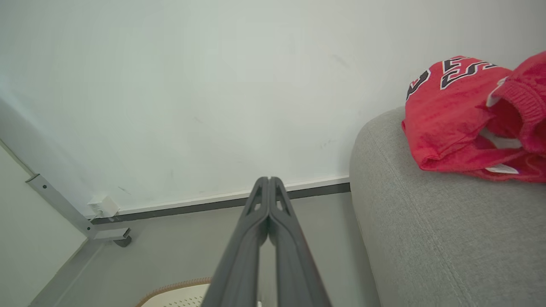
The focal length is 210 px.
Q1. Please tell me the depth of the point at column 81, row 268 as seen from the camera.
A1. Roughly 31 inches from the viewpoint.

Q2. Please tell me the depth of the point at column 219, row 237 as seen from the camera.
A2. Roughly 29 inches from the viewpoint.

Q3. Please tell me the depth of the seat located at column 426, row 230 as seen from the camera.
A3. Roughly 9 inches from the viewpoint.

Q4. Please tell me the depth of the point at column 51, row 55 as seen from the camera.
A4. Roughly 22 inches from the viewpoint.

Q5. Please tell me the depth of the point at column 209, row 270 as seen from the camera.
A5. Roughly 25 inches from the viewpoint.

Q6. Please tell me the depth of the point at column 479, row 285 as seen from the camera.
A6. Roughly 6 inches from the viewpoint.

